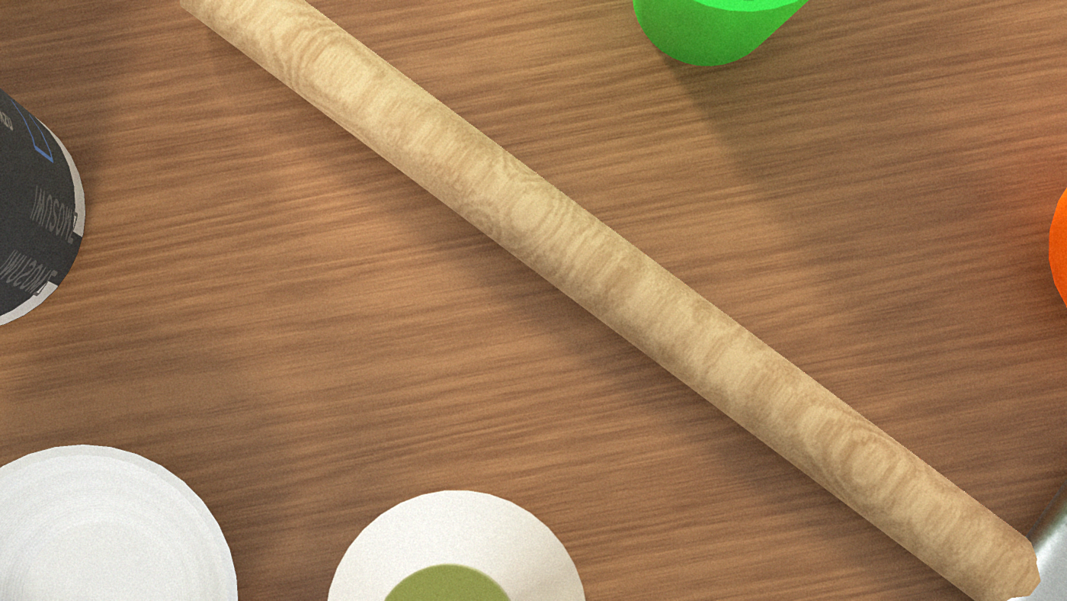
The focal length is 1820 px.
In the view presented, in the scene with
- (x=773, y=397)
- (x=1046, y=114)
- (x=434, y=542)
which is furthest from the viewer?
(x=1046, y=114)

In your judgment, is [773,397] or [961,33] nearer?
[773,397]

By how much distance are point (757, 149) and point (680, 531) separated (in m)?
0.12

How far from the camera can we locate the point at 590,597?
566 mm

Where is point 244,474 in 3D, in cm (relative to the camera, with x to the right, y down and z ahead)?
(-9.1, 5.5, 57.0)

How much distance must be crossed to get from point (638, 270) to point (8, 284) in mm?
187

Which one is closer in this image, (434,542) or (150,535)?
(434,542)

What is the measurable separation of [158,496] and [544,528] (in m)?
0.17

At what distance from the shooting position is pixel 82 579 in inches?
22.12

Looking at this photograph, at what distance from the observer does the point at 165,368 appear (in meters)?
0.57

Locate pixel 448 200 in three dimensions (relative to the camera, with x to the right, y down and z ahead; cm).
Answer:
(-2.6, -3.1, 56.3)

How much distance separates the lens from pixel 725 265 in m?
0.58

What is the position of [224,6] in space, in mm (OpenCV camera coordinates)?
(-96, -91, 563)

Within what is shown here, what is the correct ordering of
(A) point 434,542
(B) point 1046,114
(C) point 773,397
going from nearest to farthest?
(A) point 434,542 < (C) point 773,397 < (B) point 1046,114

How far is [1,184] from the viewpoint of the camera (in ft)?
1.59

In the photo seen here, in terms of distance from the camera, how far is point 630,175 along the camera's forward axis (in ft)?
1.91

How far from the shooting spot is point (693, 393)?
574 mm

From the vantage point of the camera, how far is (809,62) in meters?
0.59

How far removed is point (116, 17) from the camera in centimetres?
58.7

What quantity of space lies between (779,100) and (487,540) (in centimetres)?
22.9

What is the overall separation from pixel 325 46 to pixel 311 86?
0.043 feet

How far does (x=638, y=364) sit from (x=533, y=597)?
0.581ft
